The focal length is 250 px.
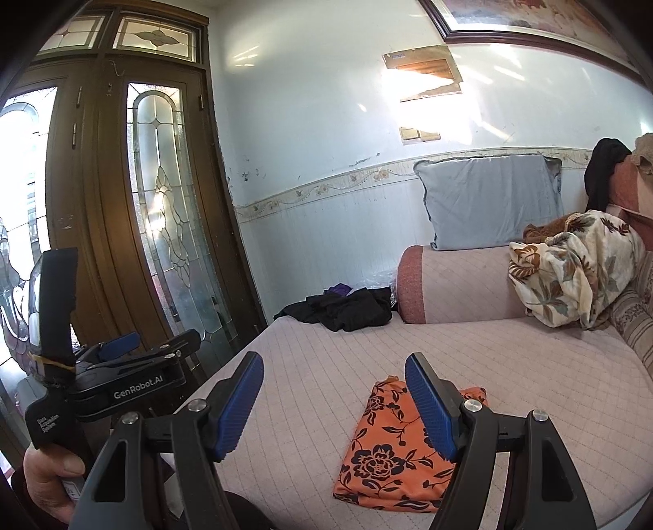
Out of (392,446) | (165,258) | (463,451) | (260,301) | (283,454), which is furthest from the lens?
(260,301)

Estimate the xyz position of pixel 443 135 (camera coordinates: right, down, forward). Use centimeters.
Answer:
(45.2, -60.8, 81.1)

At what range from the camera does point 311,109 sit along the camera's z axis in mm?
965

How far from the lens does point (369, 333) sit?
798 millimetres

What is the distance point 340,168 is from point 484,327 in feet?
2.816

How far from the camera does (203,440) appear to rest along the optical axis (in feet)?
0.211

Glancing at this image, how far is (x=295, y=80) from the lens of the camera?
0.926 metres

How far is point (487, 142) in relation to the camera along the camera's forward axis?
2.421 ft

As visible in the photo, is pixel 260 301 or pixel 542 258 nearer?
pixel 542 258

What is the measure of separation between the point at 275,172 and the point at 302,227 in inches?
12.62

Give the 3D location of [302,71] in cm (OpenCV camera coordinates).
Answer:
(-14.3, -105.8, 89.7)

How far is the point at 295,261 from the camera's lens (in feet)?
4.231

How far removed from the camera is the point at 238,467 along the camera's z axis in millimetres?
380

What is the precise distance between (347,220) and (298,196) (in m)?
0.271

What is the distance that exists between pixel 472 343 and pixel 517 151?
2.592ft

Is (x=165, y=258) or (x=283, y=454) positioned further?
(x=165, y=258)

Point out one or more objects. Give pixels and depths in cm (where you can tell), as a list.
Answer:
- orange flower cloth [392, 449]: 32.2 cm
- brown glass door [163, 211]

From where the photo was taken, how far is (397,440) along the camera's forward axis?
336 mm
